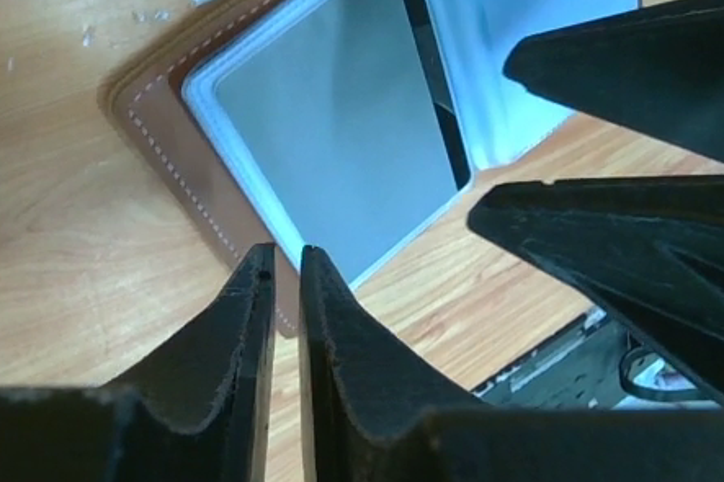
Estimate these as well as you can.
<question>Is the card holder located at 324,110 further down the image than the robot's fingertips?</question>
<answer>no</answer>
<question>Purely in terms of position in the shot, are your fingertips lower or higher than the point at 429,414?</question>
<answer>higher</answer>
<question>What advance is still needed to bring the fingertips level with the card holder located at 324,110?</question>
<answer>approximately 0.035 meters</answer>
